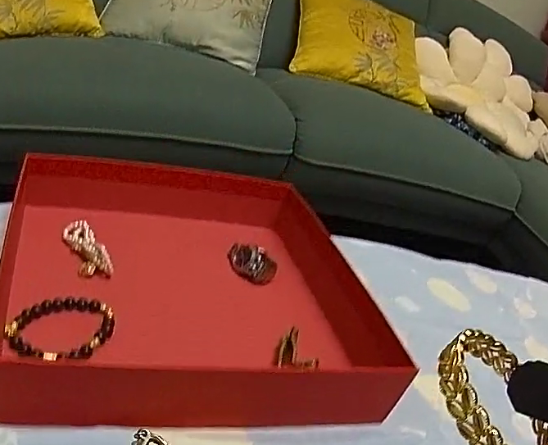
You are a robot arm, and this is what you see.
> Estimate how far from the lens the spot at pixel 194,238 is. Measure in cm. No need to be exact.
43 cm or so.
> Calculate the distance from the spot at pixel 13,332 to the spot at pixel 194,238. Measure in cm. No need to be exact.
It's about 19 cm.
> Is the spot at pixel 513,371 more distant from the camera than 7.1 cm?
Yes
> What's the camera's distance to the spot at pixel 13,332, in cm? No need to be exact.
It's 26 cm away.
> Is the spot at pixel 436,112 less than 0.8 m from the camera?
No
